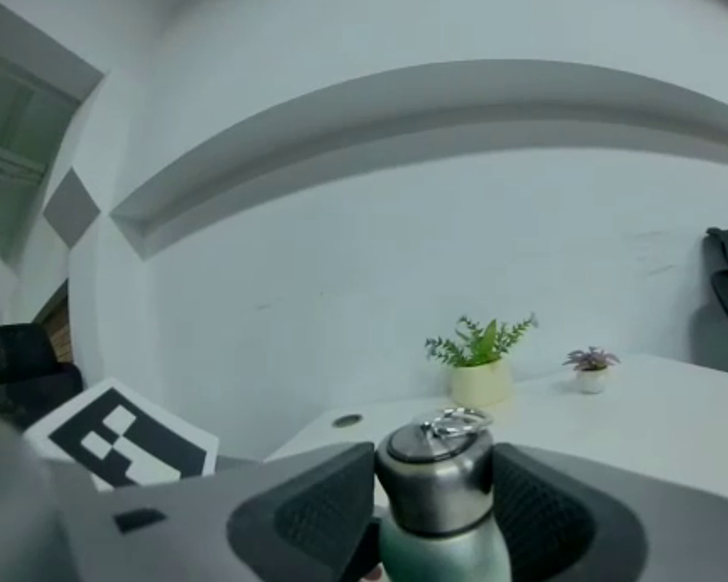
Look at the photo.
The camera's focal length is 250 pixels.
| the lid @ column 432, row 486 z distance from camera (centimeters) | 8.4 |
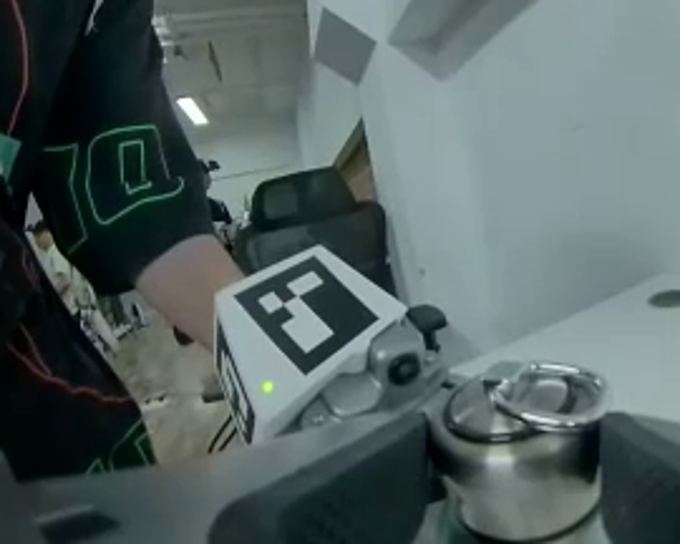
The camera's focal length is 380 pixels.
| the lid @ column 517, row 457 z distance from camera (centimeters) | 9.4 |
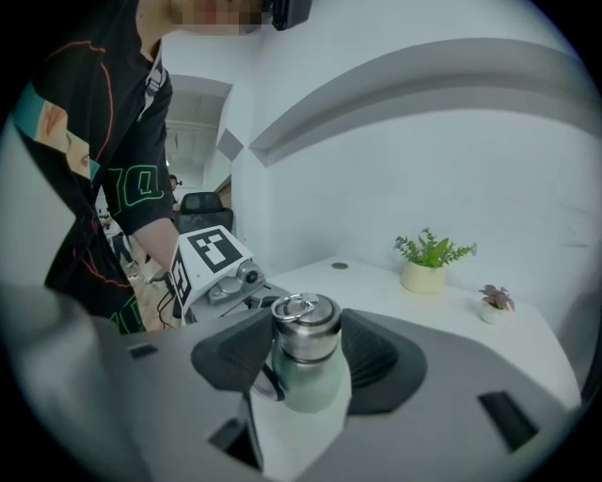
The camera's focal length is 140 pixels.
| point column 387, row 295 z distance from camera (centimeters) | 33.8 |
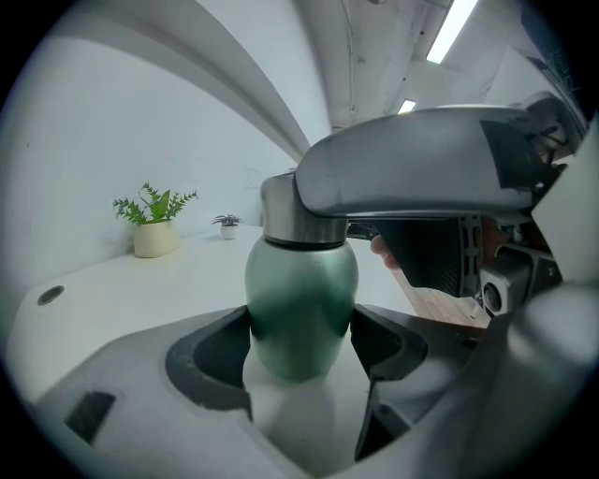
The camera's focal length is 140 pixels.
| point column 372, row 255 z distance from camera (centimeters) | 35.7 |
